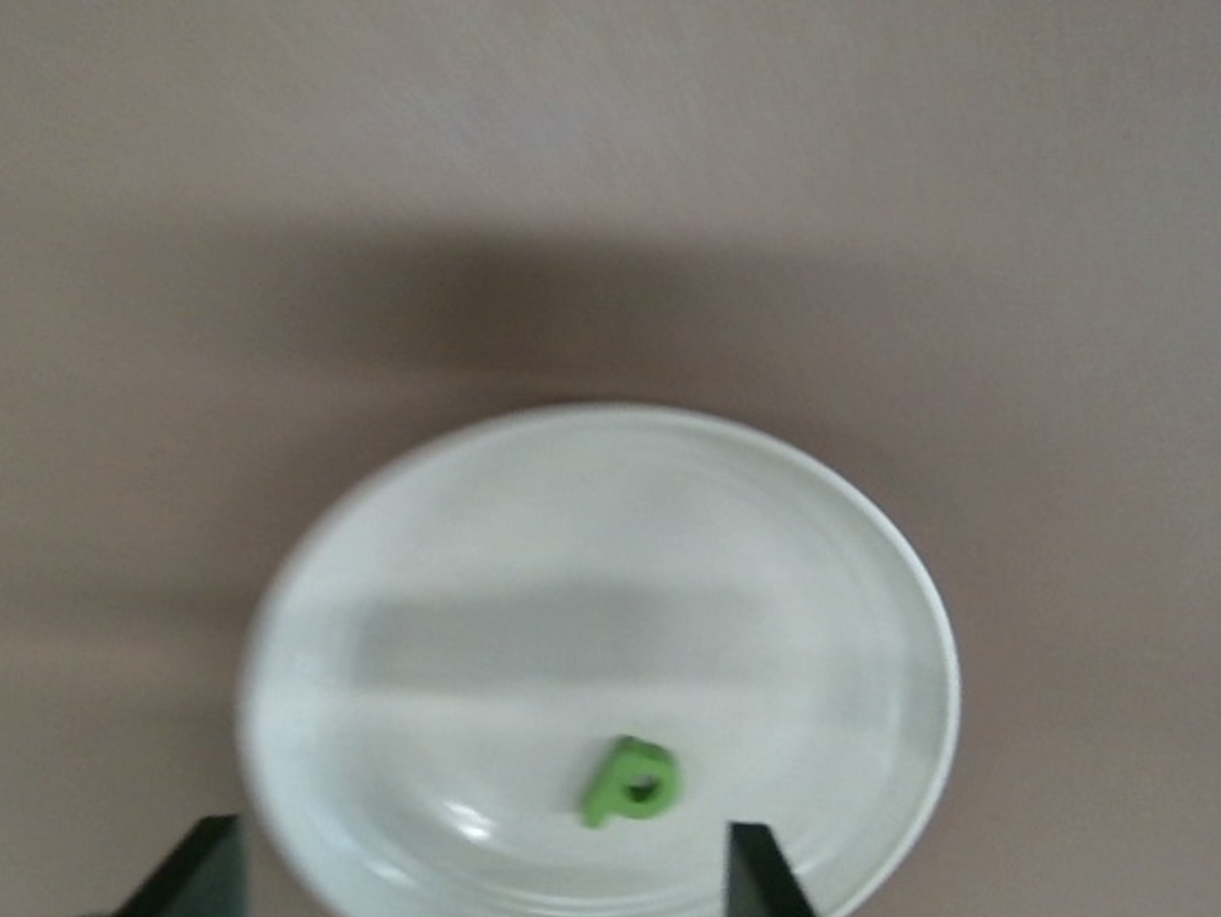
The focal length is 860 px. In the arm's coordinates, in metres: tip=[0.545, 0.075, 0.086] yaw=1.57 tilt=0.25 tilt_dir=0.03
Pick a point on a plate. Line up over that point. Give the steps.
Plate: at (560, 583)
Spot straight below the gripper: (506, 627)
Gap right in the image ≈ 0.016 m
Gap up in the image ≈ 0.014 m
Image right, in the arm's axes = (cos(yaw), sin(yaw)) = (cos(1.57), sin(1.57)) = (0.001, 1.000)
Image up, in the arm's axes = (-sin(yaw), cos(yaw)) = (-1.000, 0.001)
Move = gap right × image right + gap up × image up = 0.016 × (0.001, 1.000) + 0.014 × (-1.000, 0.001) = (-0.014, 0.016) m
Goal = tip + move = (0.545, 0.075) + (-0.014, 0.016) = (0.531, 0.091) m
Length of the move = √((-0.014)² + 0.016²) = 0.021 m
Lined up before the move (within 0.02 m)? 0.021 ≥ 0.02, so no
